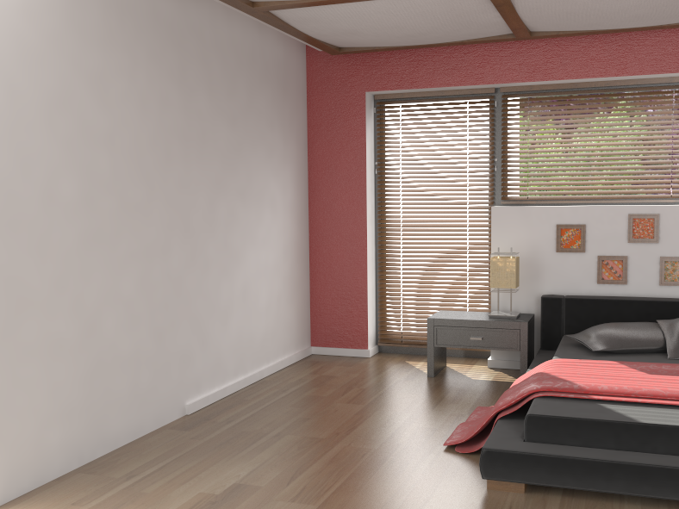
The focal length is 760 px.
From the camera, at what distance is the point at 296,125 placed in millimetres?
5985

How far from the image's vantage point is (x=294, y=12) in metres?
4.58

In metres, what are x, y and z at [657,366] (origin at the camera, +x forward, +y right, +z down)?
(4.07, 1.71, 0.60)

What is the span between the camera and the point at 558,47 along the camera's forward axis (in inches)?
215

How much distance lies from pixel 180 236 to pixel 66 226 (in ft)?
3.13

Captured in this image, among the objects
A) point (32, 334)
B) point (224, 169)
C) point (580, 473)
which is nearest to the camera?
point (580, 473)

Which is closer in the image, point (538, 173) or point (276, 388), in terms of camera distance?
point (276, 388)

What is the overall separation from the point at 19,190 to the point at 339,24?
2.30 meters

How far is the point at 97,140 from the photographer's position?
377cm

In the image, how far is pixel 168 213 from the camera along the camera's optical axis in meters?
4.34

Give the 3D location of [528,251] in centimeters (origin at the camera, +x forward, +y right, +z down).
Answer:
(552, 137, -2)

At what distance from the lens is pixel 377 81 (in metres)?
5.94

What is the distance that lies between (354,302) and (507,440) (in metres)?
2.89

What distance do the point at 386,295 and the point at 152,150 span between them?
262 cm

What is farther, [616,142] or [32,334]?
[616,142]

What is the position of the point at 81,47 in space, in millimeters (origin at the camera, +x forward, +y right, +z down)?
(3650, -1216, -975)

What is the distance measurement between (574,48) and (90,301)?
3.74 metres

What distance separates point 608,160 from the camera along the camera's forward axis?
561cm

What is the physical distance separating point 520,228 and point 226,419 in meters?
2.54

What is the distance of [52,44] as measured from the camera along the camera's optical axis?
3.47 m

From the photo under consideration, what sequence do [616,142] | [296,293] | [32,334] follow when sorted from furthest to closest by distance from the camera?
[296,293], [616,142], [32,334]

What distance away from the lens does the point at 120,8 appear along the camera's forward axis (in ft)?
12.9

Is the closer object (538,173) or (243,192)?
(243,192)
